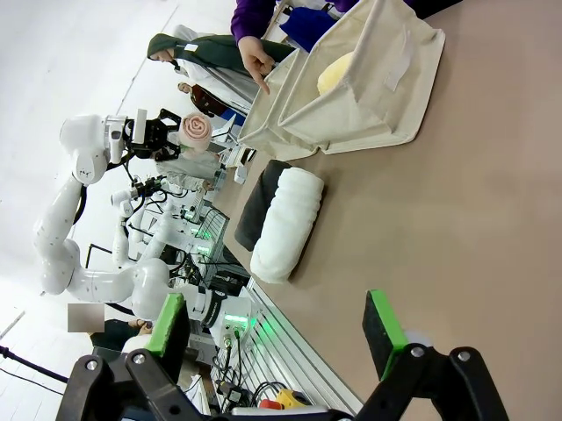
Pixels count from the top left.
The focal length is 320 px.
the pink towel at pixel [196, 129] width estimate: 7.5 cm
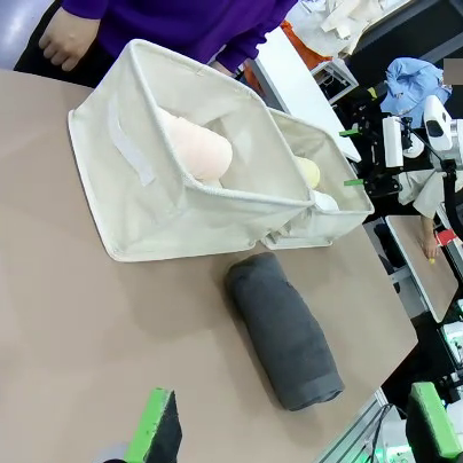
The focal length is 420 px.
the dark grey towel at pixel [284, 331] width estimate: 8.2 cm
